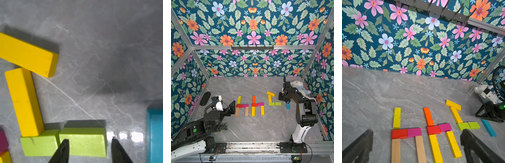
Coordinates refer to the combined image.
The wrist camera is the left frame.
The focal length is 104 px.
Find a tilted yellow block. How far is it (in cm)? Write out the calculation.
Pixel: (24, 54)
Edges: (18, 65), (27, 42)
Apparent span = sqrt((27 - 18)^2 + (65 - 42)^2) = 25 px
Actual span: about 3.1 cm
Distance = focal length * actual span / apparent span = 104 * 3.1 / 25 = 12.9 cm
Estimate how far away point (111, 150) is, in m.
0.093
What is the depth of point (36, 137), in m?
0.148
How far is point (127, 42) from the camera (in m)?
0.118
